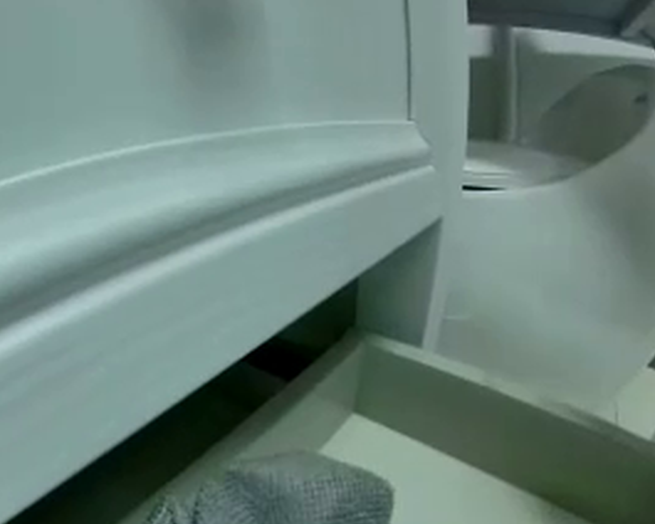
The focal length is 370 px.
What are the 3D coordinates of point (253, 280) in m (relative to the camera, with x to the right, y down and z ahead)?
(-0.016, 0.004, 0.082)

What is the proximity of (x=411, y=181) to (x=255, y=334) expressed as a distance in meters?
0.101

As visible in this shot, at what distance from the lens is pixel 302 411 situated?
0.605ft

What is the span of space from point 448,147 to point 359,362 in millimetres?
133

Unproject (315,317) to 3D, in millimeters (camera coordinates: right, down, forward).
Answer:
(-9, 42, 292)

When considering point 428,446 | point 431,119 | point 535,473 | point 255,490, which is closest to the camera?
point 255,490

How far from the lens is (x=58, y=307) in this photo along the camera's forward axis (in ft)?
0.141

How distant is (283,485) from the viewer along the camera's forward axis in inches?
4.13

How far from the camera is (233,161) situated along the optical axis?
0.075m

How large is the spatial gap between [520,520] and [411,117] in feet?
0.698

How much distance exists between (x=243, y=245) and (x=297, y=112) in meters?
0.039

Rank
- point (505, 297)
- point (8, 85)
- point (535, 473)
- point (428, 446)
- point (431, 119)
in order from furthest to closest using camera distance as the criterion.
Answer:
point (505, 297), point (428, 446), point (535, 473), point (431, 119), point (8, 85)

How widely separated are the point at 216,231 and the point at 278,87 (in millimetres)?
38

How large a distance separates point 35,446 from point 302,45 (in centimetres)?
10.2

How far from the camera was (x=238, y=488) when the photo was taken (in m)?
0.099

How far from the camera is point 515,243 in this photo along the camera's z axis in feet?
1.695

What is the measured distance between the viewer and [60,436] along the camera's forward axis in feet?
0.144

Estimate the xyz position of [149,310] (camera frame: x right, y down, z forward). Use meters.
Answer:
(-0.029, 0.007, 0.058)

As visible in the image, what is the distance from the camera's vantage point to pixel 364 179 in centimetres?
12.4

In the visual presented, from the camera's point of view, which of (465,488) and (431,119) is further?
(465,488)

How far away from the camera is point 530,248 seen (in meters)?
0.514

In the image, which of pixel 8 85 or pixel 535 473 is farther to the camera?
pixel 535 473
